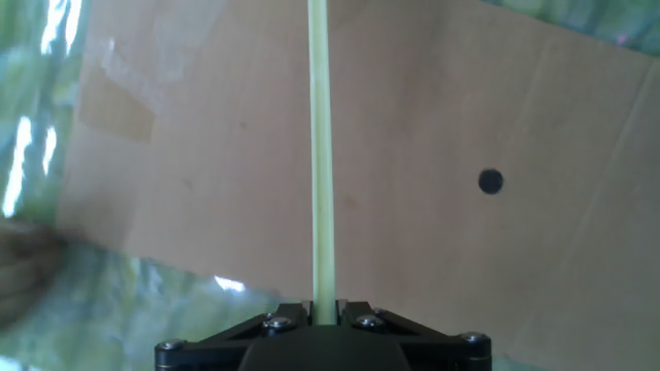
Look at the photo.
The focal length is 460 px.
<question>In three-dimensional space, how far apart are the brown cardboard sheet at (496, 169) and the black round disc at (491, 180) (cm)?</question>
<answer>1.1</answer>
